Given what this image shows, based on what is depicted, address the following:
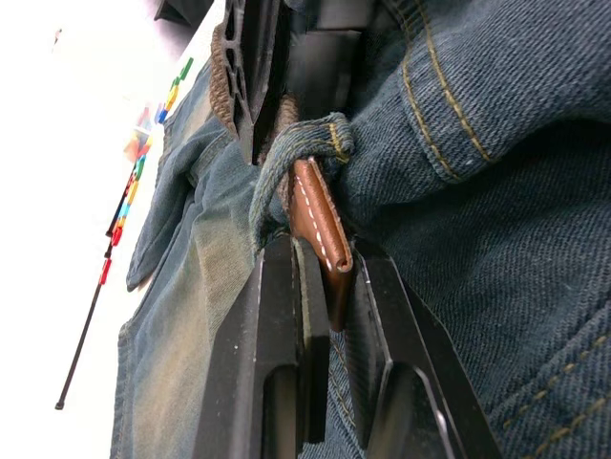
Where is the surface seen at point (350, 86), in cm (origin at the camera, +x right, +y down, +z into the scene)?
(1.7, -5.1, 13.5)

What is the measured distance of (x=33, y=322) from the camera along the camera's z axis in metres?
0.544

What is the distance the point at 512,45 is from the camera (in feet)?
0.240

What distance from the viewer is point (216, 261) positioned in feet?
0.722

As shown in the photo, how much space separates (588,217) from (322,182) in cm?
5.7

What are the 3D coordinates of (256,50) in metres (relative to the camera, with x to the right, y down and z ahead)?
(-0.016, -0.059, 0.122)

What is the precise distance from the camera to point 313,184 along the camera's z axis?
88 millimetres

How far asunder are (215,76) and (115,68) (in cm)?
72.2

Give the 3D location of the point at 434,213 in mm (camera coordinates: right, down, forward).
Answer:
(35, -4, 100)

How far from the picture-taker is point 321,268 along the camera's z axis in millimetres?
79

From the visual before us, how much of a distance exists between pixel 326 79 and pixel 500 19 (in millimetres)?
63

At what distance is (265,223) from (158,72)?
76.7 cm

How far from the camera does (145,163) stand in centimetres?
72.7

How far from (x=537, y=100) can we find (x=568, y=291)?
39 millimetres

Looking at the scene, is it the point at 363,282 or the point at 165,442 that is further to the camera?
the point at 165,442

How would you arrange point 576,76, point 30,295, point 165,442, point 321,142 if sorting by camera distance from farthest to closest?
point 30,295
point 165,442
point 321,142
point 576,76

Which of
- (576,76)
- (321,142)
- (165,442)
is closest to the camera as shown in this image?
(576,76)

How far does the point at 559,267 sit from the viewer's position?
0.079m

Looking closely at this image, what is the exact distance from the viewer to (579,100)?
0.066 meters

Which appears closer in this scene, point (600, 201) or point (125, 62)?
point (600, 201)

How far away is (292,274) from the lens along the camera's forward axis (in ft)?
0.236

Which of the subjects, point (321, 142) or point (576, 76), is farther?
point (321, 142)

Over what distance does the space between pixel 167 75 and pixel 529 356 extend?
2.705ft
